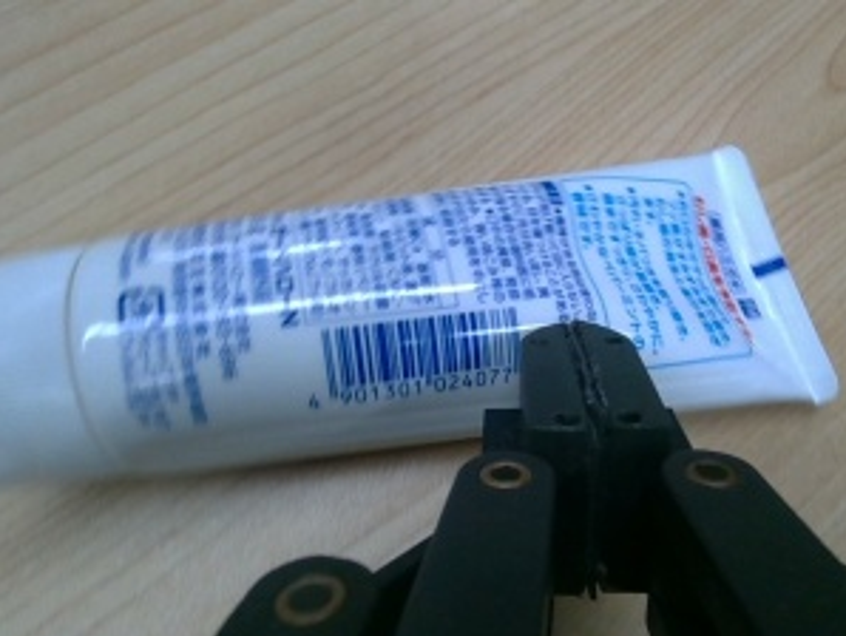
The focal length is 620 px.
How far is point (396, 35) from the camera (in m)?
0.158
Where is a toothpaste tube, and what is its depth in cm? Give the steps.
Pixel: (373, 322)
Opposite edges: (346, 205), (373, 447)
Size in pixels = √((373 - 346)² + (447 - 205)²) = 244 px
True size ≈ 4.6 cm
Depth = focal length × true size / size in pixels = 620 × 4.6 / 244 = 11.7 cm
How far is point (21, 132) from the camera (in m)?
0.142
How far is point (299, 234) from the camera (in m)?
0.113
